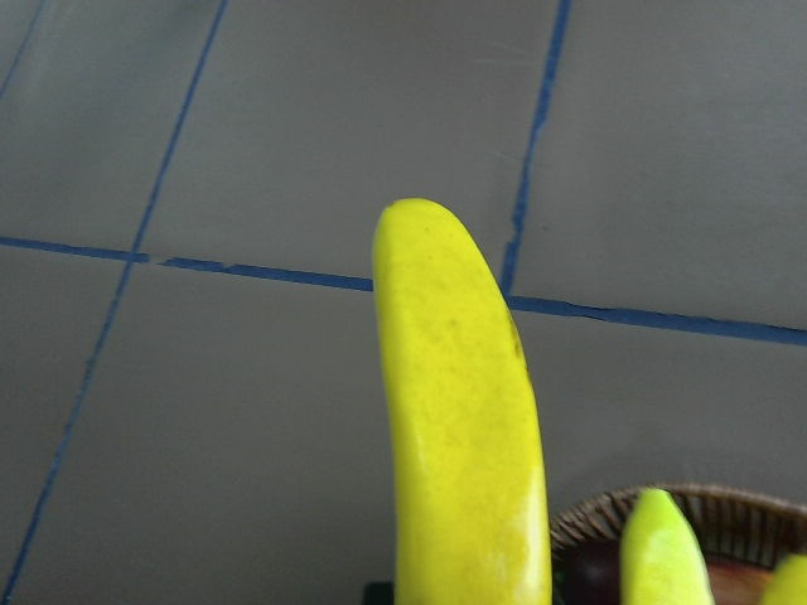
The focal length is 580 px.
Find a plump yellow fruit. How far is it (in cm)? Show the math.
Location: (463, 416)
Opposite edges: (388, 407), (533, 398)
Apparent size = √((533 − 388)² + (407 − 398)²) = 145 px
True size ≈ 3.3 cm
Depth = focal length × true size ÷ apparent size = 580 × 3.3 ÷ 145 = 13.2 cm
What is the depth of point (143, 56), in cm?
70.8
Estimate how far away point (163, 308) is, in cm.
55.6
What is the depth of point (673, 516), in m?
0.259
